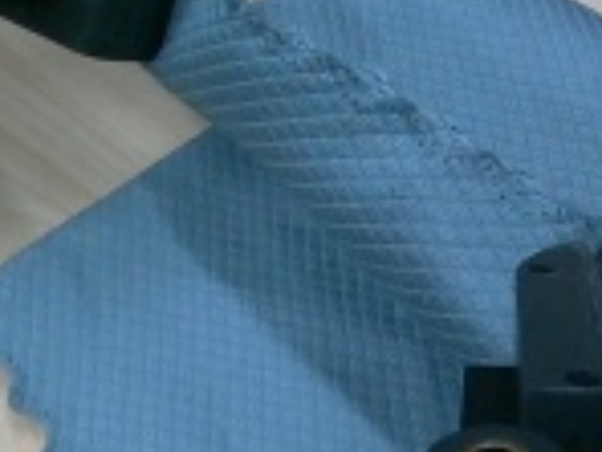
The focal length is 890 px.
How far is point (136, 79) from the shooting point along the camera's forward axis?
0.23 meters

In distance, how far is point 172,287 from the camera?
0.579ft

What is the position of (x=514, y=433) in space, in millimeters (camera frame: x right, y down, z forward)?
(17, 17, 69)

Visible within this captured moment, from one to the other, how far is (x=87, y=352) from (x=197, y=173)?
0.04 metres

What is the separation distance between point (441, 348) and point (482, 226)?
30 millimetres

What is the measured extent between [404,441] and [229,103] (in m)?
0.06

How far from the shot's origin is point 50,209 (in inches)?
8.02

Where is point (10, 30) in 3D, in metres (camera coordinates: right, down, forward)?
(-0.072, -0.049, 0.255)

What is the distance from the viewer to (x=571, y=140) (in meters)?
0.15

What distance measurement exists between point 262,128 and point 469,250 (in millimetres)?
50

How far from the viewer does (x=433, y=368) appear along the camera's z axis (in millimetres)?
138

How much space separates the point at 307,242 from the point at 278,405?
36 millimetres

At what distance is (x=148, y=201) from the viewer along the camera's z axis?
0.19m

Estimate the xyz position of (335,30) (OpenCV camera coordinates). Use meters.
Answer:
(0.008, -0.040, 0.187)

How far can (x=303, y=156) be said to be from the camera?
0.452 feet

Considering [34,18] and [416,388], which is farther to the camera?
[34,18]

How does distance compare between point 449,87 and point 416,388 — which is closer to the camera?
point 416,388

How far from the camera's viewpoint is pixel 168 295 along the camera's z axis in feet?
0.58

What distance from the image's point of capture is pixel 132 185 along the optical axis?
0.20m
